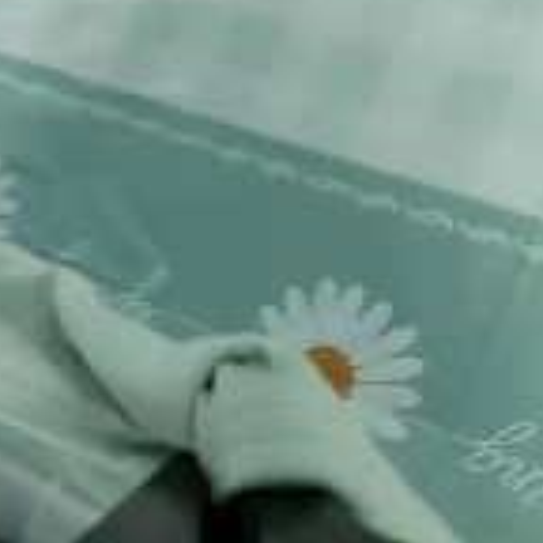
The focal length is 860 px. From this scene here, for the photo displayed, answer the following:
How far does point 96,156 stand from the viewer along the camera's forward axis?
60.7cm

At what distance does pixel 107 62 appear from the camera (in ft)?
2.041

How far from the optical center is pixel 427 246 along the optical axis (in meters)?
0.522

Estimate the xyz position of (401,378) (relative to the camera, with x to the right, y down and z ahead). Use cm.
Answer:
(7.5, 6.3, 50.6)

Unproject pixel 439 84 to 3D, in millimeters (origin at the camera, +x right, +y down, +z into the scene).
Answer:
(103, -115, 544)

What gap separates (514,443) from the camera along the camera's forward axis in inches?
18.84

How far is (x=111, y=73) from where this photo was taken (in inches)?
24.37

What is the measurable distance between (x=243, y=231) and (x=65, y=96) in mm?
179

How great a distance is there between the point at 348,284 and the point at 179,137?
0.160 m

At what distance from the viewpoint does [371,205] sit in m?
0.540

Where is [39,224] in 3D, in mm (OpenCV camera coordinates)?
(-166, -34, 611)

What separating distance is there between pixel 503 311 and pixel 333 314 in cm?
9.8

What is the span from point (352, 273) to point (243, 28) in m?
0.191

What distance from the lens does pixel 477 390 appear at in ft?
1.613

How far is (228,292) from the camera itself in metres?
0.554

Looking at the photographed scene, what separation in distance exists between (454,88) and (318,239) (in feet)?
0.405

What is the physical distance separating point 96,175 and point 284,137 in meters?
0.138

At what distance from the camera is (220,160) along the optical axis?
0.578m
